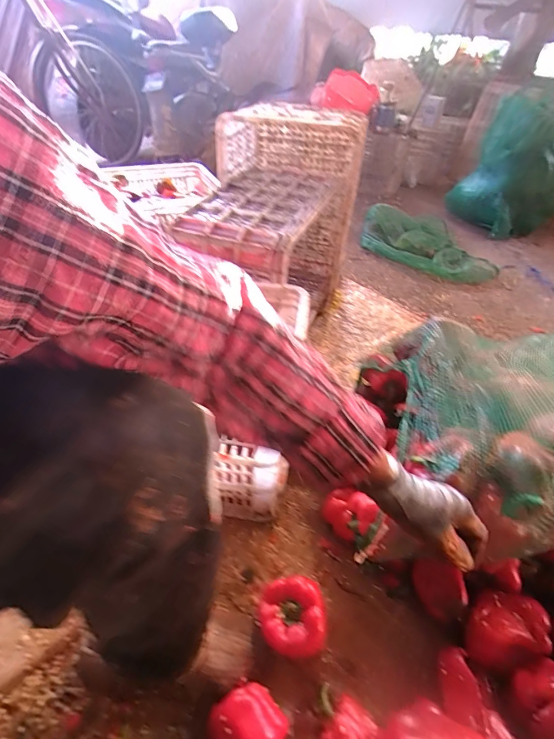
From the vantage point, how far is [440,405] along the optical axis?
59.6 centimetres

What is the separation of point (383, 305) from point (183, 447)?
121.4cm

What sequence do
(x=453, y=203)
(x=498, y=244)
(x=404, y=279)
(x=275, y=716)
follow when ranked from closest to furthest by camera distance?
1. (x=275, y=716)
2. (x=404, y=279)
3. (x=498, y=244)
4. (x=453, y=203)

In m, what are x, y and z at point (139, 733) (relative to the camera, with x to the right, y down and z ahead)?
(-0.177, 0.468, 0.479)

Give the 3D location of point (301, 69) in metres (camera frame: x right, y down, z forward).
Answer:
(0.129, -1.599, 1.984)

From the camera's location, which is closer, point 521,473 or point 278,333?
point 278,333

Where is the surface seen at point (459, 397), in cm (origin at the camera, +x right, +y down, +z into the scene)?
(29.0, 4.5, 59.1)

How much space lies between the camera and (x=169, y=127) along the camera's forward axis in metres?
1.205

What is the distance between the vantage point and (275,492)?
63.7 cm

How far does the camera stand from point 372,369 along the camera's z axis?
81.4 cm

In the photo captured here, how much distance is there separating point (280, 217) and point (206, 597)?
774mm

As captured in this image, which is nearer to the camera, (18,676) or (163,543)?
(163,543)

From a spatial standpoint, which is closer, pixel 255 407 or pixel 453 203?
pixel 255 407

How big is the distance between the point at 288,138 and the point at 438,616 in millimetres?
1276

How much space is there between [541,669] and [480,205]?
215.2cm

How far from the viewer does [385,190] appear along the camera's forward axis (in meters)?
2.290

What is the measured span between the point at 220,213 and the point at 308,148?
48.8 cm

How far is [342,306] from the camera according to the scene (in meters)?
1.289

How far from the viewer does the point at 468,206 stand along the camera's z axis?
82.38 inches

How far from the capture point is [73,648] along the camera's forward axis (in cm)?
52.9

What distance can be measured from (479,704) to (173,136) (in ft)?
5.037

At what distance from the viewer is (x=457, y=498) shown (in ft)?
1.327

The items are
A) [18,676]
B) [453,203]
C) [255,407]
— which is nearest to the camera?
[255,407]
